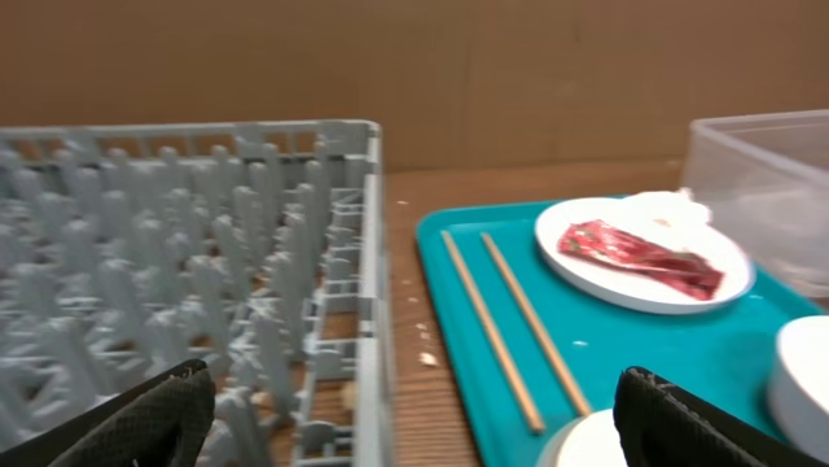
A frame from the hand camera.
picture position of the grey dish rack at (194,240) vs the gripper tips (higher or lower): higher
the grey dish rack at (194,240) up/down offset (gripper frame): down: 0.10 m
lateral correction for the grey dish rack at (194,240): left
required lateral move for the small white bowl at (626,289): right
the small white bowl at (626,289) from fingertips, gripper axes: right: 0.18 m, down: 0.13 m, forward: 0.24 m
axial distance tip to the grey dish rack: 0.27 m
